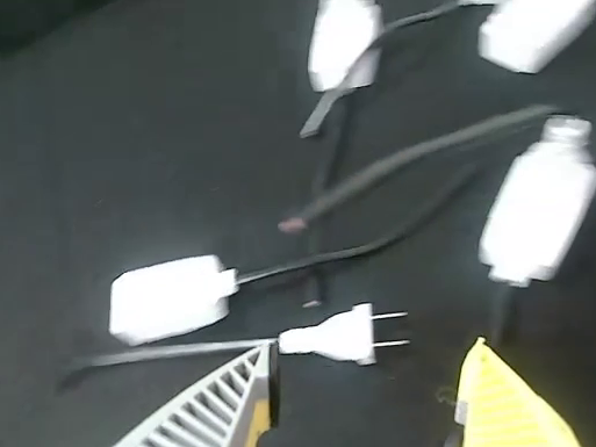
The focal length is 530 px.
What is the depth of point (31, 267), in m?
0.296
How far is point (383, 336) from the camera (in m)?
0.231
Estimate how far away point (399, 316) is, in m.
0.233
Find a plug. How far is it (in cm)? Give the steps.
Location: (344, 337)
Edges: (336, 315), (352, 360)
Size in pixels = sqrt((352 - 336)^2 + (360 - 315)^2) = 48 px
Real size: about 2.0 cm
Distance = focal length * real size / size in pixels = 530 * 2.0 / 48 = 22.1 cm
